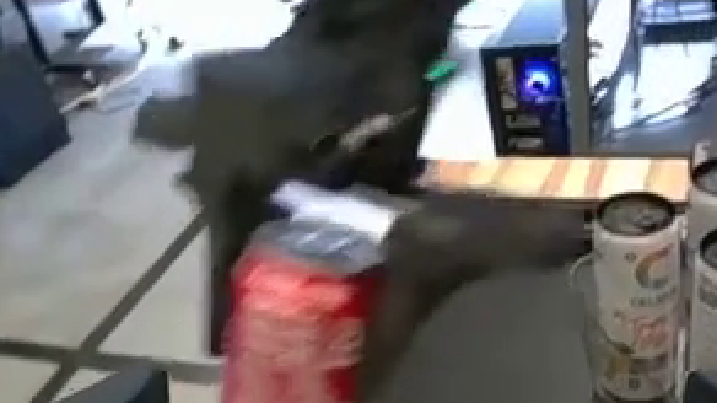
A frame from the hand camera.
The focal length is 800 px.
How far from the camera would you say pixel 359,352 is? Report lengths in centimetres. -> Maybe 30.4 cm.
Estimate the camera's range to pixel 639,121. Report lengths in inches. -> Somewhere near 92.8 in.
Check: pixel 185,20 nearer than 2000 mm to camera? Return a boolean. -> false
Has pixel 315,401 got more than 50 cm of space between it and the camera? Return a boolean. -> false
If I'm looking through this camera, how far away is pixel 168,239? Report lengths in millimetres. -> 2570 mm from the camera.
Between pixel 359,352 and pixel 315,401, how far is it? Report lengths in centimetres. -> I get 2.6 cm.
